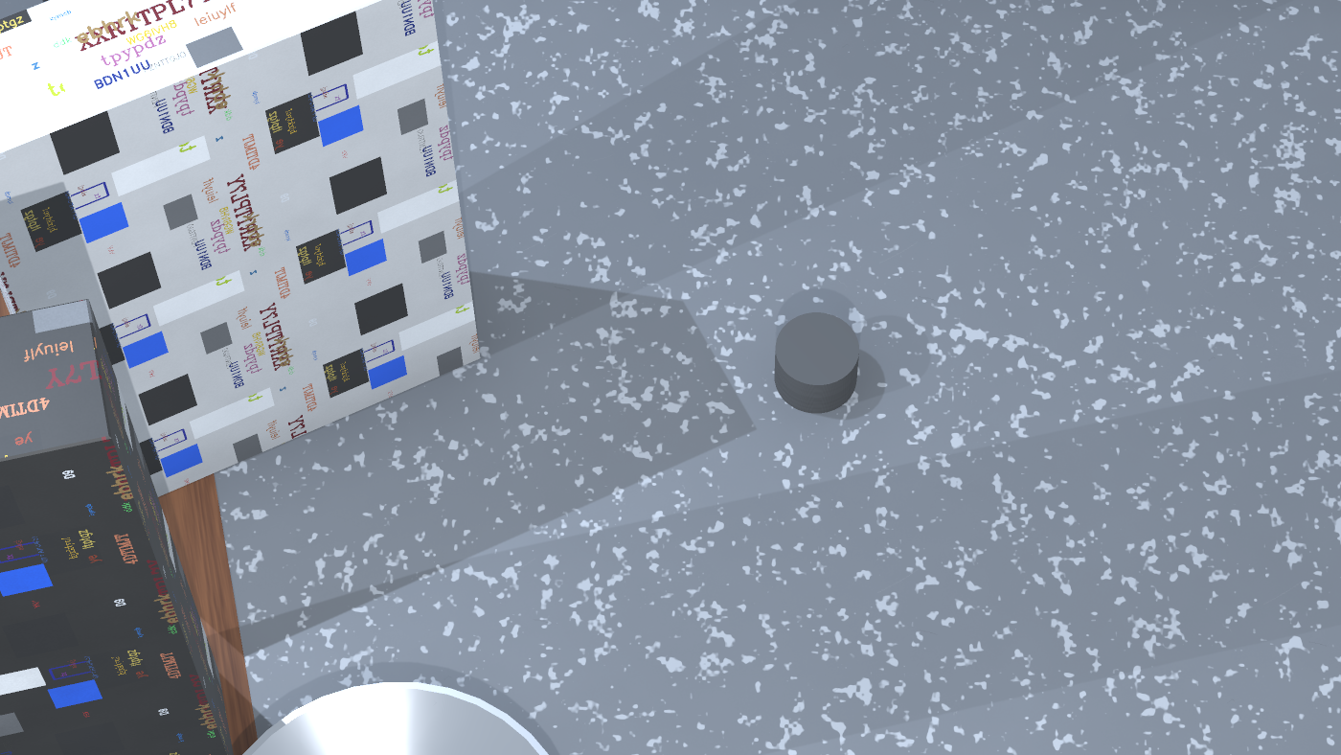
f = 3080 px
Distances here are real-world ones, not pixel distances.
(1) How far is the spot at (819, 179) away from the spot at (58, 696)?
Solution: Approximately 0.45 m
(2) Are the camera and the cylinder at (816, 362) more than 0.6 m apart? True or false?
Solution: True
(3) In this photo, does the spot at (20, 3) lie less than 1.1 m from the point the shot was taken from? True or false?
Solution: False
